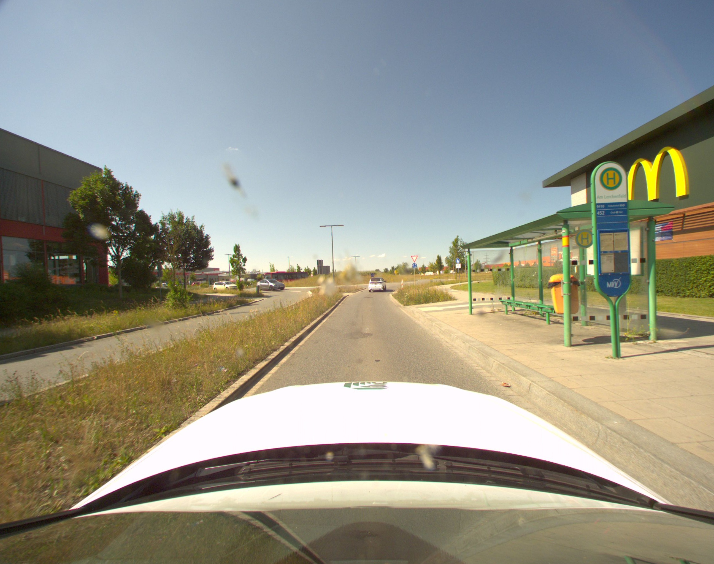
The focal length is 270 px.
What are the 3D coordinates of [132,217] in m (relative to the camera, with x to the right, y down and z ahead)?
(-16.76, -4.51, 19.54)

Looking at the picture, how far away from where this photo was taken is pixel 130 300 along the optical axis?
19533 millimetres

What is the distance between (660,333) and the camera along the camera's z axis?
204 inches

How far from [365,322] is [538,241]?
596cm

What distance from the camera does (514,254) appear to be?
9.18 m

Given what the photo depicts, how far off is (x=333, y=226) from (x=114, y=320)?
66.2 ft

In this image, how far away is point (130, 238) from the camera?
18113mm

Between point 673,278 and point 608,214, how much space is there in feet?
39.7

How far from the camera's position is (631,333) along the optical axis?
201 inches

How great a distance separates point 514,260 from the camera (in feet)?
30.1

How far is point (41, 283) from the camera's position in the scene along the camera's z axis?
1430cm

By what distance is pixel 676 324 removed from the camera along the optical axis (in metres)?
5.76

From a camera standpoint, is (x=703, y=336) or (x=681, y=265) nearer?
(x=703, y=336)

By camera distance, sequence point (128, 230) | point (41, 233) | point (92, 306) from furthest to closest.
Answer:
point (41, 233) > point (128, 230) > point (92, 306)

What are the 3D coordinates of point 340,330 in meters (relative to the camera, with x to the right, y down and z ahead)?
(-0.68, 1.55, 8.44)

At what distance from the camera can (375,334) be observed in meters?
7.52

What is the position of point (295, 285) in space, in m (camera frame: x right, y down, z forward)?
(-10.55, 0.85, 42.31)

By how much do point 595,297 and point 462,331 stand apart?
27.2 ft

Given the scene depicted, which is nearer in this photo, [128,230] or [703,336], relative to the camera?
[703,336]

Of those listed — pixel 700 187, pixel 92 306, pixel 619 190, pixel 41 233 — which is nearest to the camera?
pixel 619 190

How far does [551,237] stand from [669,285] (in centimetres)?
732

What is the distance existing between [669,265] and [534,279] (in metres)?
8.52

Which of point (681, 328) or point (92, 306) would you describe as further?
point (92, 306)
